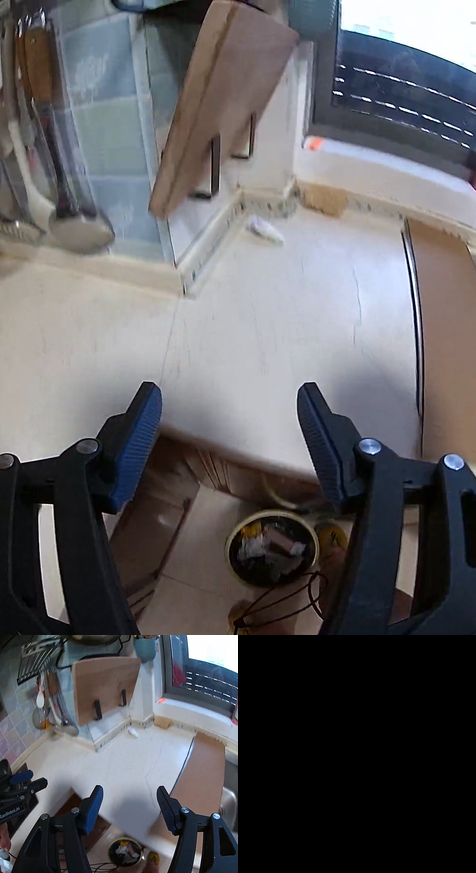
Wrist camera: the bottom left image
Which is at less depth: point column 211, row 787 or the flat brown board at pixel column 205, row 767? point column 211, row 787
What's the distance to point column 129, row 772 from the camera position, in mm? about 380 millimeters
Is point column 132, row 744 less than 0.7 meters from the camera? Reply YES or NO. YES
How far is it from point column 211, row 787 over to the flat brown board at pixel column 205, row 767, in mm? about 90 millimeters
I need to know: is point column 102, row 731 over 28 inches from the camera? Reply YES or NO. NO
